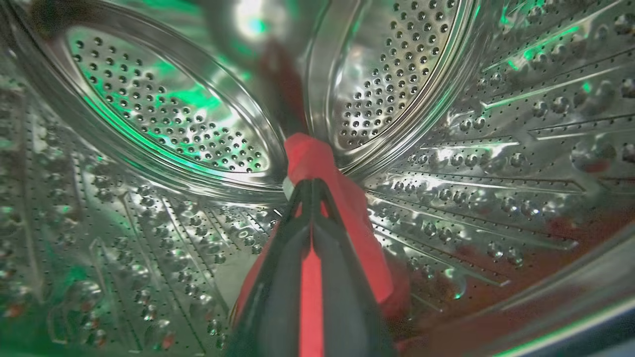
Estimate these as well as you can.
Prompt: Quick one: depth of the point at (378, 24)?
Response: 291 mm

